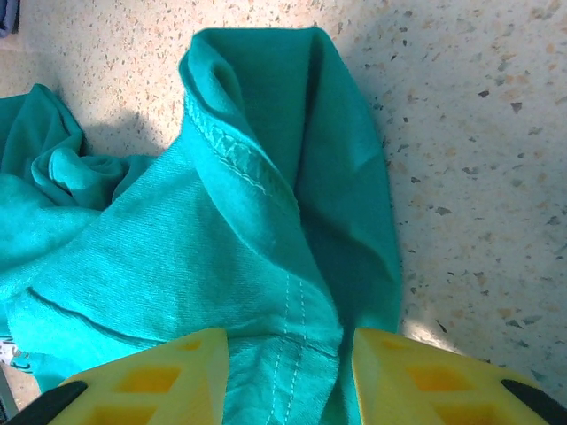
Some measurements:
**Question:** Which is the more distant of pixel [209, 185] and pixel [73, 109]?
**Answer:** pixel [73, 109]

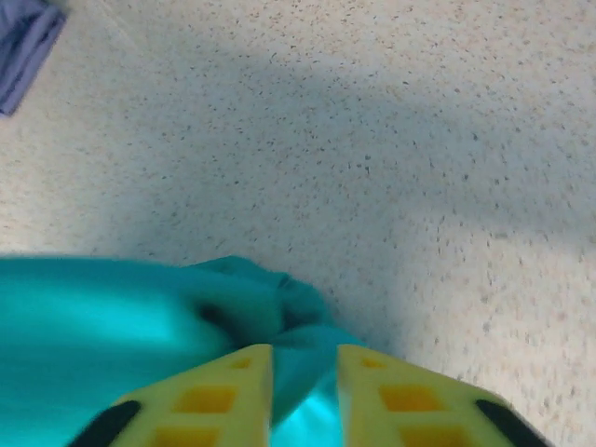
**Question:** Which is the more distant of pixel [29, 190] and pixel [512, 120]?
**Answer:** pixel [29, 190]

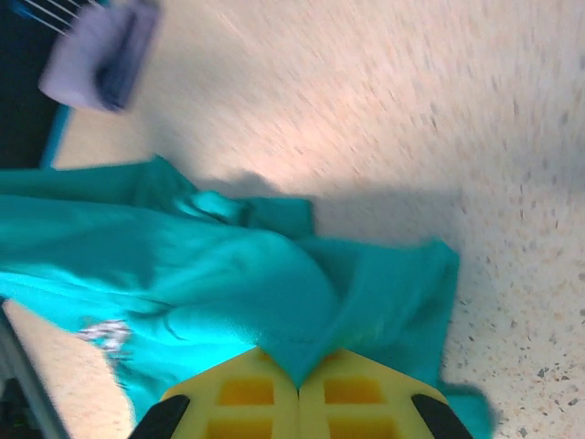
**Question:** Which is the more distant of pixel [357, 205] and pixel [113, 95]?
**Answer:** pixel [113, 95]

